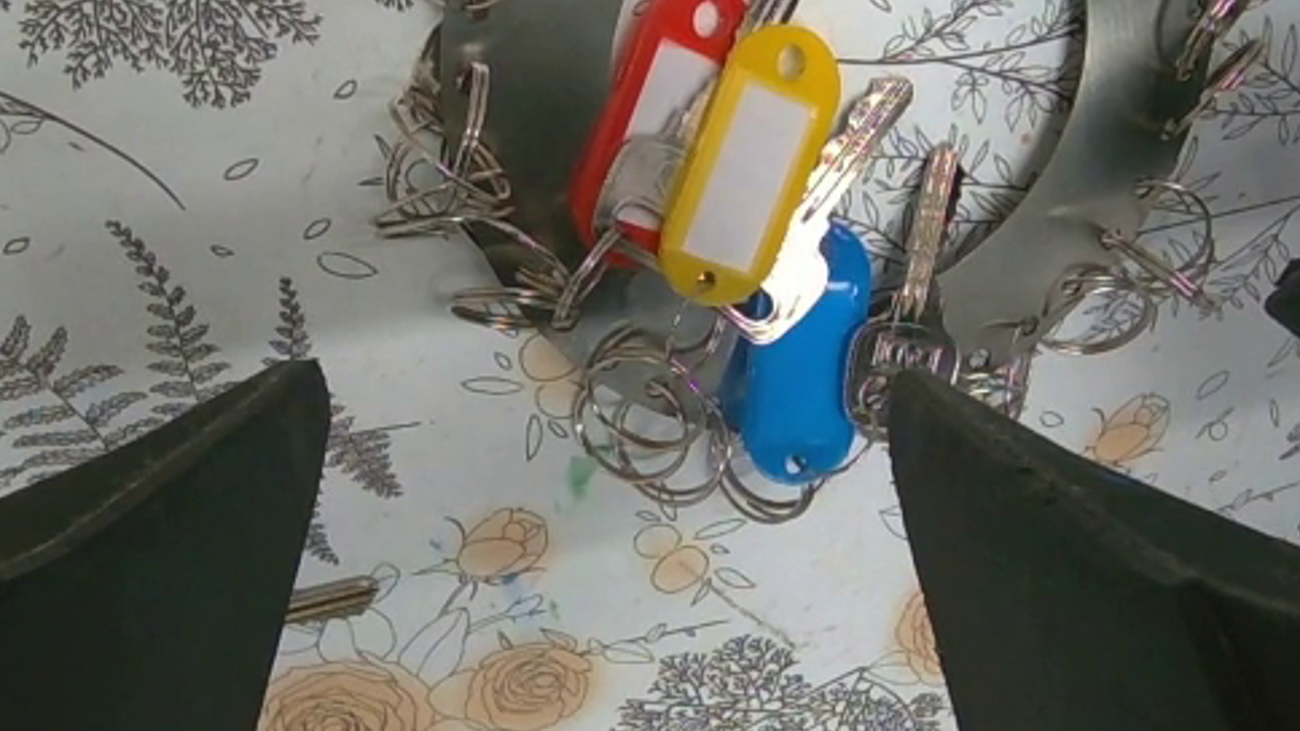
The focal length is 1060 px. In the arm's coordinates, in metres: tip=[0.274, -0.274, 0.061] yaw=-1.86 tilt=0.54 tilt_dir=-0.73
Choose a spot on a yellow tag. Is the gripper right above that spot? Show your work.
Yellow tag: pixel (780, 90)
Spot straight below the gripper: (555, 291)
Error right in the image ≈ 0.038 m
Error up in the image ≈ 0.034 m
Image right, in the arm's axes = (cos(yaw), sin(yaw)) = (cos(-1.86), sin(-1.86)) = (-0.285, -0.958)
Image up, in the arm's axes = (-sin(yaw), cos(yaw)) = (0.958, -0.285)
Move = error right × image right + error up × image up = 0.038 × (-0.285, -0.958) + 0.034 × (0.958, -0.285) = (0.022, -0.046) m
Target = tip + move = (0.274, -0.274) + (0.022, -0.046) = (0.296, -0.320) m
Length of the move = √(0.022² + (-0.046)²) = 0.051 m
Lined up (within 0.02 m)? 0.051 ≥ 0.02, so no
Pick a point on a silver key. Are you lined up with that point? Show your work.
Silver key: pixel (799, 278)
Spot straight below the gripper: (555, 291)
Error right in the image ≈ 0.042 m
Error up in the image ≈ 0.001 m
Image right, in the arm's axes = (cos(yaw), sin(yaw)) = (cos(-1.86), sin(-1.86)) = (-0.285, -0.958)
Image up, in the arm's axes = (-sin(yaw), cos(yaw)) = (0.958, -0.285)
Move = error right × image right + error up × image up = 0.042 × (-0.285, -0.958) + 0.001 × (0.958, -0.285) = (-0.011, -0.041) m
Target = tip + move = (0.274, -0.274) + (-0.011, -0.041) = (0.263, -0.315) m
Length of the move = √((-0.011)² + (-0.041)²) = 0.042 m
Lined up (within 0.02 m)? 0.042 ≥ 0.02, so no
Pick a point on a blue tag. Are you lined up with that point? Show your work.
Blue tag: pixel (791, 415)
Spot straight below the gripper: (555, 291)
Error right in the image ≈ 0.040 m
Error up in the image ≈ -0.023 m
Image right, in the arm's axes = (cos(yaw), sin(yaw)) = (cos(-1.86), sin(-1.86)) = (-0.285, -0.958)
Image up, in the arm's axes = (-sin(yaw), cos(yaw)) = (0.958, -0.285)
Move = error right × image right + error up × image up = 0.040 × (-0.285, -0.958) + (-0.023) × (0.958, -0.285) = (-0.033, -0.032) m
Target = tip + move = (0.274, -0.274) + (-0.033, -0.032) = (0.241, -0.306) m
Length of the move = √((-0.033)² + (-0.032)²) = 0.046 m
Lined up (within 0.02 m)? 0.046 ≥ 0.02, so no
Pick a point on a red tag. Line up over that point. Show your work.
Red tag: pixel (683, 36)
Spot straight below the gripper: (555, 291)
Error right in the image ≈ 0.022 m
Error up in the image ≈ 0.043 m
Image right, in the arm's axes = (cos(yaw), sin(yaw)) = (cos(-1.86), sin(-1.86)) = (-0.285, -0.958)
Image up, in the arm's axes = (-sin(yaw), cos(yaw)) = (0.958, -0.285)
Move = error right × image right + error up × image up = 0.022 × (-0.285, -0.958) + 0.043 × (0.958, -0.285) = (0.035, -0.033) m
Target = tip + move = (0.274, -0.274) + (0.035, -0.033) = (0.309, -0.307) m
Length of the move = √(0.035² + (-0.033)²) = 0.048 m
Lined up before moving (within 0.02 m)? 0.048 ≥ 0.02, so no
